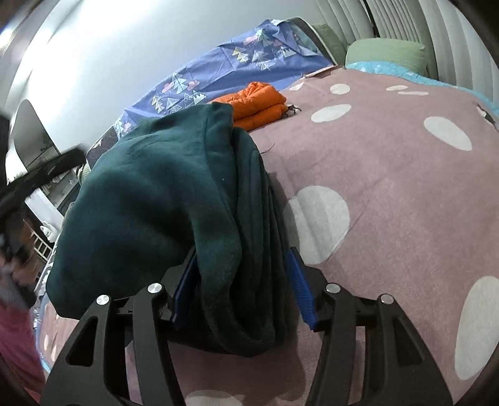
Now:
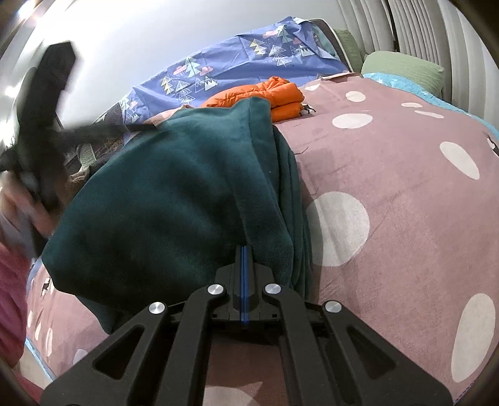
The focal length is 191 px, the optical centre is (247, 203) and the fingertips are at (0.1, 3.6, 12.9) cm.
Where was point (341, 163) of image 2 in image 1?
[319, 157]
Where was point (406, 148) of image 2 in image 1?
[387, 131]
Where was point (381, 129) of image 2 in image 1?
[361, 115]
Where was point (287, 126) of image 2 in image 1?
[269, 129]
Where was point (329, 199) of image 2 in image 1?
[306, 194]
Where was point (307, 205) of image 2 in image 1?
[285, 204]
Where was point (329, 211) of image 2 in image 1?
[307, 206]
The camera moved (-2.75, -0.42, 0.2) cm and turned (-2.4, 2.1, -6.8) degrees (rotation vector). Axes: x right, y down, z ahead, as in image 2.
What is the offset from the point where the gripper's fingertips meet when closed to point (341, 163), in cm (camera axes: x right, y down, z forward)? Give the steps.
Same point in image 1: (319, 157)
Lens distortion: too large to triangulate
Depth ≈ 18.6 cm
Right of the camera ≈ 10.2 cm
Down from the camera ≈ -4.3 cm
Offset = (right, down, depth) - fingertips = (10.2, -4.3, 18.6) - (0.1, 3.6, 12.9) = (10.1, -7.9, 5.7) cm
Between the fingers? no
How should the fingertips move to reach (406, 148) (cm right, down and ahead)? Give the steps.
Same point in image 1: (387, 131)
Lens distortion: too large to triangulate
Depth ≈ 15.7 cm
Right of the camera ≈ 18.3 cm
Down from the camera ≈ -6.3 cm
Offset = (right, down, depth) - fingertips = (18.3, -6.3, 15.7) - (0.1, 3.6, 12.9) = (18.2, -9.9, 2.8) cm
Between the fingers? no
